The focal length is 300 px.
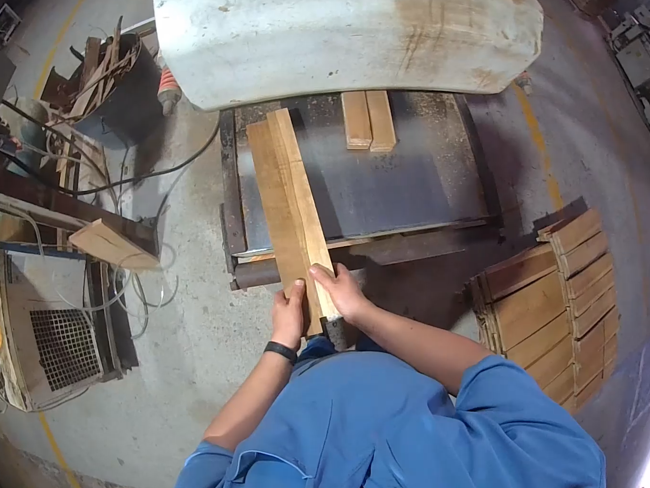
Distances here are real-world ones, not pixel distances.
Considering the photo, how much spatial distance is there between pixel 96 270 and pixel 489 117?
2.615 m

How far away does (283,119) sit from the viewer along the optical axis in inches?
24.58

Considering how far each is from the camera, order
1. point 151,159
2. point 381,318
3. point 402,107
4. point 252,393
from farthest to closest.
point 151,159, point 402,107, point 381,318, point 252,393

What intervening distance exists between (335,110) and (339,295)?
1.518ft

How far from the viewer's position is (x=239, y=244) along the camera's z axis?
0.628 metres

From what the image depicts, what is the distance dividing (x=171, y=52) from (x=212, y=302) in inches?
50.51

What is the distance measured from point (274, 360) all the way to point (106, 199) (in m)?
1.684

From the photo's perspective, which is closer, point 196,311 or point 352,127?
point 352,127

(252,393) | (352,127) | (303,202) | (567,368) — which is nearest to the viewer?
(252,393)

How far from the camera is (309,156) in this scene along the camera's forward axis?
26.50 inches

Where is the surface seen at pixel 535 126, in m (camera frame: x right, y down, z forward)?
(1.618, -0.935, 1.721)

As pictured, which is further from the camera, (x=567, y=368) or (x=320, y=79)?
(x=567, y=368)

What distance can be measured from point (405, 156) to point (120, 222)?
3.953 feet

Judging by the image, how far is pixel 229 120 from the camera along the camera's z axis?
662 millimetres

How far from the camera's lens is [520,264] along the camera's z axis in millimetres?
1182

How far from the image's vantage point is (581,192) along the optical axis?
169.9 cm

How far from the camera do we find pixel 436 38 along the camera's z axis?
0.416 meters

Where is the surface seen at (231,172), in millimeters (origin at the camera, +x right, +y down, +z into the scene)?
(-215, -166, 640)

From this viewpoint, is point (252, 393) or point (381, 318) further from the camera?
point (381, 318)

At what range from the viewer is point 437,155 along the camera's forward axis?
0.699 meters

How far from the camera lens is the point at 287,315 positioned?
501 mm

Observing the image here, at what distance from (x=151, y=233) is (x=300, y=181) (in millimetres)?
1242

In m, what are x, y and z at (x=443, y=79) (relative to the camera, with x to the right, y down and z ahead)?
(0.264, -0.377, 0.553)
